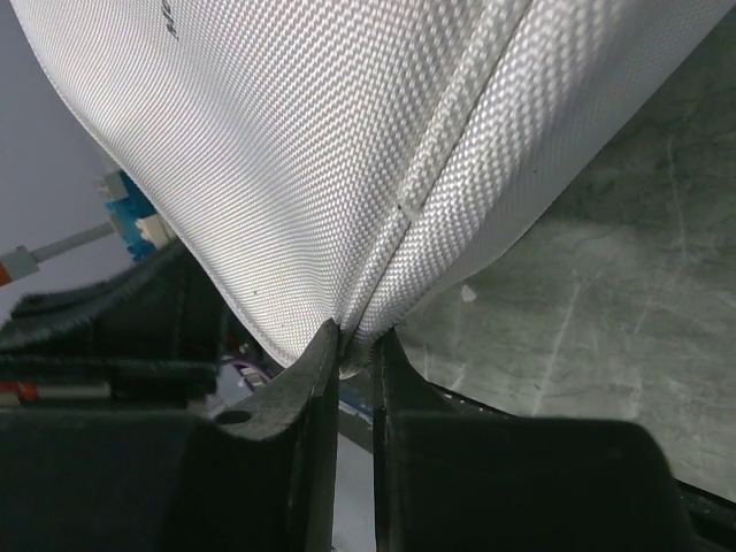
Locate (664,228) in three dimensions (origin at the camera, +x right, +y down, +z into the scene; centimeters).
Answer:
(8.9, -1.4, 13.8)

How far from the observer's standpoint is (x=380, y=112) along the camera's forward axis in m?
0.090

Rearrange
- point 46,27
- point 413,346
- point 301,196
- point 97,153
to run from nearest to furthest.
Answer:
point 301,196 < point 46,27 < point 413,346 < point 97,153

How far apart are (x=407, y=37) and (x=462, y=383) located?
211 millimetres

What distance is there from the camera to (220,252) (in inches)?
6.70

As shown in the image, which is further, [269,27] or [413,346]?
[413,346]

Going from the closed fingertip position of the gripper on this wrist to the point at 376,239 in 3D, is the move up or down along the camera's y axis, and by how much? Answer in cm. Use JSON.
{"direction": "up", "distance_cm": 2.7}

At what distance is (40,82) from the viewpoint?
26.03 inches

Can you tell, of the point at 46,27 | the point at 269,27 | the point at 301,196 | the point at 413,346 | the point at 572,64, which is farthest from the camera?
the point at 413,346

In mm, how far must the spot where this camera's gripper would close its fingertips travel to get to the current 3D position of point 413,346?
135

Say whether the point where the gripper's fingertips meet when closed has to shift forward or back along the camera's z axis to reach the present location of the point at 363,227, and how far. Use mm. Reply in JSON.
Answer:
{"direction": "back", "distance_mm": 42}

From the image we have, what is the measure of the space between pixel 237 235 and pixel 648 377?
0.159 metres

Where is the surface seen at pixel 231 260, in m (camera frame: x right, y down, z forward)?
(-0.054, -0.005, 0.167)

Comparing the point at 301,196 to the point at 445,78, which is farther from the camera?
the point at 301,196

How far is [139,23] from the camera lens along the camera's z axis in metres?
0.131

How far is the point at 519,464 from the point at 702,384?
0.161 metres

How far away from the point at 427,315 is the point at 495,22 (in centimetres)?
18.9

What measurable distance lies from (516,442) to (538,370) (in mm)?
191

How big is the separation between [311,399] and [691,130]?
122 mm

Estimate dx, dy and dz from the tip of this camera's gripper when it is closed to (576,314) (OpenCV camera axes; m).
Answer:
(0.084, -0.002, 0.028)

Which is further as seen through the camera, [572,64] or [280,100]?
[280,100]

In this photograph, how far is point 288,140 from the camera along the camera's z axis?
0.111 meters

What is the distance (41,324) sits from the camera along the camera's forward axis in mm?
209

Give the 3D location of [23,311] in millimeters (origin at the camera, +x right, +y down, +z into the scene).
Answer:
(-174, 18, 220)

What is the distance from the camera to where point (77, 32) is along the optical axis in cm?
15.9

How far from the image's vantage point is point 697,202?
0.128 metres

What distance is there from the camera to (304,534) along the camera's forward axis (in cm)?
6.6
